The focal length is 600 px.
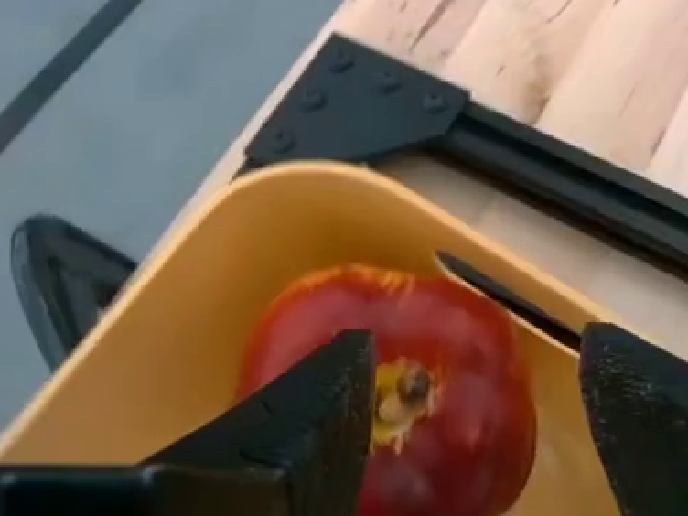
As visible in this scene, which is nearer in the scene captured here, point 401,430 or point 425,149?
point 401,430

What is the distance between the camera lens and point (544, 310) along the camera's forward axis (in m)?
0.140

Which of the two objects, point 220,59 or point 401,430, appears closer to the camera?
point 401,430

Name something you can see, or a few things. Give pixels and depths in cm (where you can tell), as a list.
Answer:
- red apple (388, 399)
- yellow bin (196, 326): 16.8 cm
- black frame rail (674, 218): 18.9 cm

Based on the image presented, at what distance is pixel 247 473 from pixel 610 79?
8.77 inches

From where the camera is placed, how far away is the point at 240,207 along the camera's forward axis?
0.161 m

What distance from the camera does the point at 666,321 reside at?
18.9 centimetres

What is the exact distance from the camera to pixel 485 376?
4.99 inches

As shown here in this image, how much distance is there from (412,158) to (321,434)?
169mm

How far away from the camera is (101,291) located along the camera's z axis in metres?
0.217

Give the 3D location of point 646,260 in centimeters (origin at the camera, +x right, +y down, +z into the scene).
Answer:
(10.6, 0.1, 19.6)

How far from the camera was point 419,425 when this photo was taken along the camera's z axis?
0.122m

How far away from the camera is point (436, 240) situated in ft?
0.493

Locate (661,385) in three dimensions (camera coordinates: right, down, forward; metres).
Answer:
(0.041, 0.017, 0.072)

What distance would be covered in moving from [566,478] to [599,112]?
0.448ft

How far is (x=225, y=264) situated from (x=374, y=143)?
2.97 inches

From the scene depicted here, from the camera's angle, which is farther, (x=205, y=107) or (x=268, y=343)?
(x=205, y=107)

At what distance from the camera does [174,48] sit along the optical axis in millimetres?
1450
